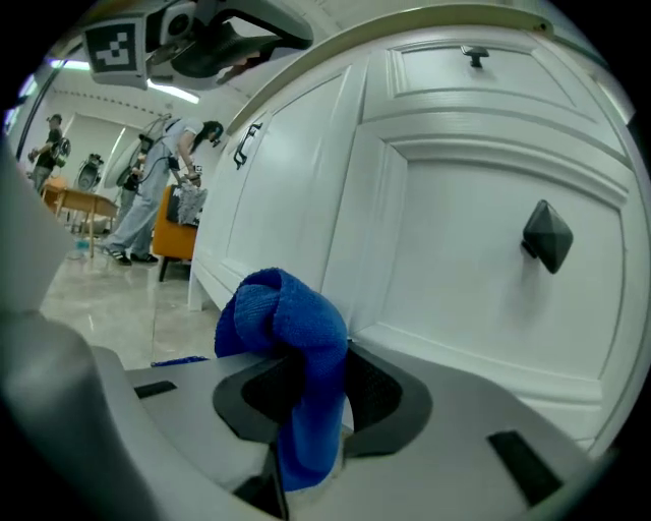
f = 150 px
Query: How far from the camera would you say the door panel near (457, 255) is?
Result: 3.0 inches
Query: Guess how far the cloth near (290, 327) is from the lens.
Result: 2.9 inches
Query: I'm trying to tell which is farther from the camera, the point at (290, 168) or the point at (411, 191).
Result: The point at (290, 168)
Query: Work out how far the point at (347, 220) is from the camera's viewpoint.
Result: 4.7 inches
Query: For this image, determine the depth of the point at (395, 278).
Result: 3.8 inches
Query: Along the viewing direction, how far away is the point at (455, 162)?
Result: 3.0 inches
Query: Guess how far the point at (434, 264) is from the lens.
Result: 3.3 inches
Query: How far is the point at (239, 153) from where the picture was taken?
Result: 10.7 inches
